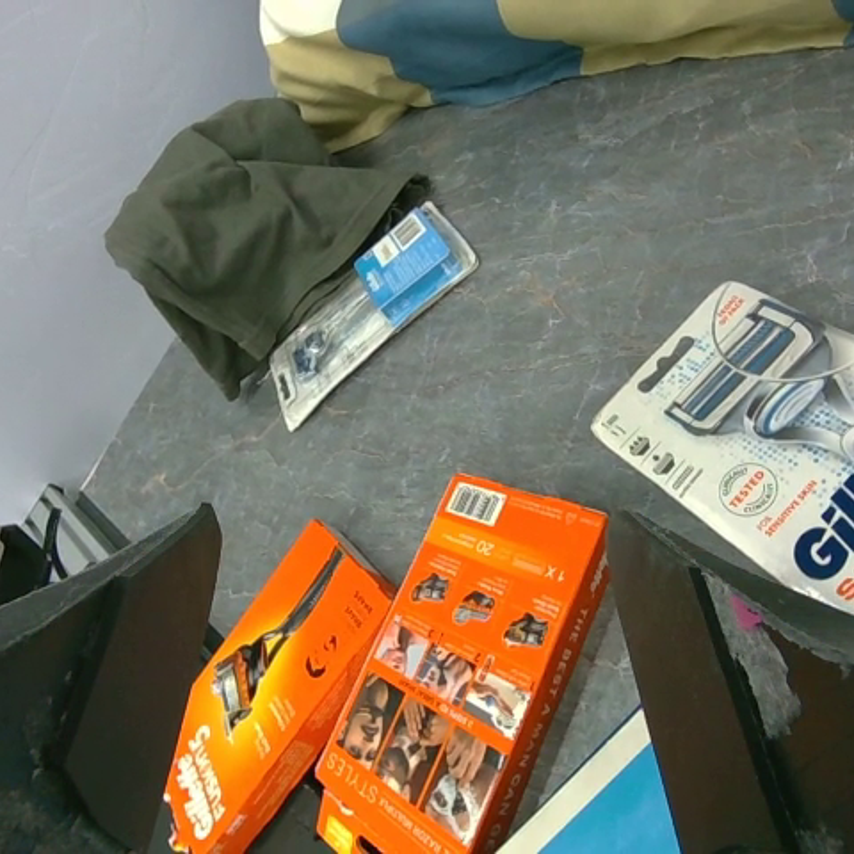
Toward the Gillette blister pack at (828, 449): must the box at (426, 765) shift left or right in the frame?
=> right
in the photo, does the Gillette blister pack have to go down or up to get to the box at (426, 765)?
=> down
